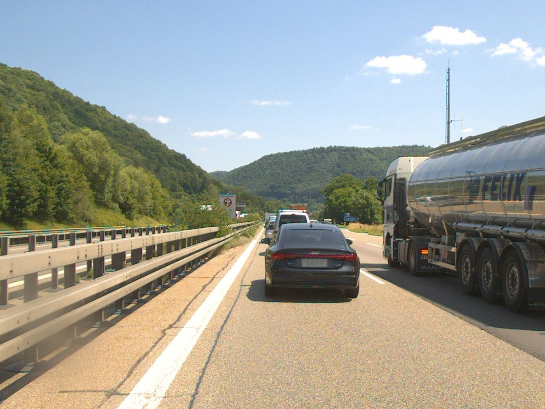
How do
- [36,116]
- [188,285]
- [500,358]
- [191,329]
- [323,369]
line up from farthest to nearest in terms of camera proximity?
[36,116]
[188,285]
[191,329]
[500,358]
[323,369]

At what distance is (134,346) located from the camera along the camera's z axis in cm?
792

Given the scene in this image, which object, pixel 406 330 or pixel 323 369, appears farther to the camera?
pixel 406 330

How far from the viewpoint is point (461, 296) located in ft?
44.1

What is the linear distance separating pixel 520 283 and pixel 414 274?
7.52 metres

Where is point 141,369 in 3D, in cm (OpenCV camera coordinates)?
(-131, 158, 670)

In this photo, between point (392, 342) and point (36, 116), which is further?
point (36, 116)

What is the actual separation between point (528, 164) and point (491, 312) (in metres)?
2.48

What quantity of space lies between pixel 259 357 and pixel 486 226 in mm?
7712

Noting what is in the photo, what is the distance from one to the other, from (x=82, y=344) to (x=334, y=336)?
125 inches

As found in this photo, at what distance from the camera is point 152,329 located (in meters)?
9.00

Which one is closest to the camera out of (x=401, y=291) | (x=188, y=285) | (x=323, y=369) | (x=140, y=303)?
(x=323, y=369)

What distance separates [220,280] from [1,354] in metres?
11.6

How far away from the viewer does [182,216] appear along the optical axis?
27983mm

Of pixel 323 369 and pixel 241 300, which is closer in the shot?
pixel 323 369

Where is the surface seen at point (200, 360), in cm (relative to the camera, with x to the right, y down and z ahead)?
(-78, 161, 718)

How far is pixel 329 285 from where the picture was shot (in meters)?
12.0

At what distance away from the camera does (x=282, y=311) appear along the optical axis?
10798 millimetres

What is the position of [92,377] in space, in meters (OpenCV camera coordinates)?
(-1.71, 1.56, 6.35)

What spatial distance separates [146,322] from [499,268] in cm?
667

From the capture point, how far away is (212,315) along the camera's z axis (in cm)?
1053

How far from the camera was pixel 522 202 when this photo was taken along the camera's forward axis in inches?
459

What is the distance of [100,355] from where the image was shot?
24.3 feet
